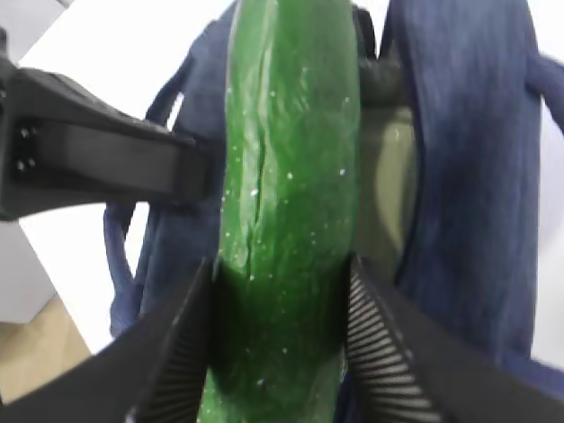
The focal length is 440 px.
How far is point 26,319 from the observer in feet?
4.786

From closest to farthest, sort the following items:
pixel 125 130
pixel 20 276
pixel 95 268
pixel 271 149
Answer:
pixel 271 149, pixel 125 130, pixel 95 268, pixel 20 276

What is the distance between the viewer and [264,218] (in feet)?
0.345

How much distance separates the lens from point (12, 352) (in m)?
1.487

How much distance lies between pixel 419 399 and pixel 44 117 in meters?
0.145

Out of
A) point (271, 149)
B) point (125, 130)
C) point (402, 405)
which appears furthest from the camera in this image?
point (125, 130)

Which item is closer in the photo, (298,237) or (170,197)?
(298,237)

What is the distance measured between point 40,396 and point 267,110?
0.071 m

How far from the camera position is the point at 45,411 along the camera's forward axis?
0.059m

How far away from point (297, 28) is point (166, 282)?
4.45 inches

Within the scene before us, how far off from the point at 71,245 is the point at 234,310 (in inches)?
15.65

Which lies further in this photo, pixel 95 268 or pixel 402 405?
pixel 95 268

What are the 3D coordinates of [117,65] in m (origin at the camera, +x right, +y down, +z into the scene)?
(-0.194, -0.173, 0.518)

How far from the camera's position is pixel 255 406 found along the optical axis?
110mm

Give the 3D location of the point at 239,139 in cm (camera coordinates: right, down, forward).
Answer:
(-1.0, -1.8, 10.8)

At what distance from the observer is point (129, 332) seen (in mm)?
83

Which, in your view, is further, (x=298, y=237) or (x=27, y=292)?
(x=27, y=292)

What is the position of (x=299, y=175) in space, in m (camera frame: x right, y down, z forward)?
(0.004, -0.009, 0.104)

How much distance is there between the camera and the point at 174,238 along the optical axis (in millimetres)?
178

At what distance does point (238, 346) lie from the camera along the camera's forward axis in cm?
11.0

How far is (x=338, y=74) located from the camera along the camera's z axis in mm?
105

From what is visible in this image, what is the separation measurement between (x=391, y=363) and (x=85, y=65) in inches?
22.23
